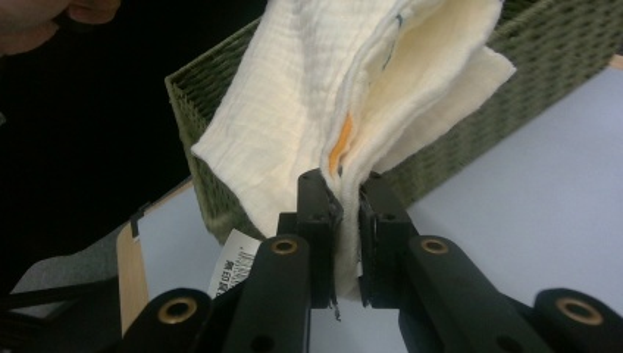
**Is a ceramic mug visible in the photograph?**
No, none is visible.

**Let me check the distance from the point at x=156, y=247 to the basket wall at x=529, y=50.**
approx. 409 millimeters

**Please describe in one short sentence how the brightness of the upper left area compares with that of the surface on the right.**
The upper left area is very dark, whereas the surface on the right is much brighter.

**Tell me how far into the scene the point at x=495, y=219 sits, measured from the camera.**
approx. 254 millimeters

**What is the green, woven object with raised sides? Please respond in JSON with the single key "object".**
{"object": "basket"}

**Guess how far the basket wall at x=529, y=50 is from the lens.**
approx. 232 millimeters

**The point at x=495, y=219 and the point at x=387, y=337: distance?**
approx. 126 millimeters

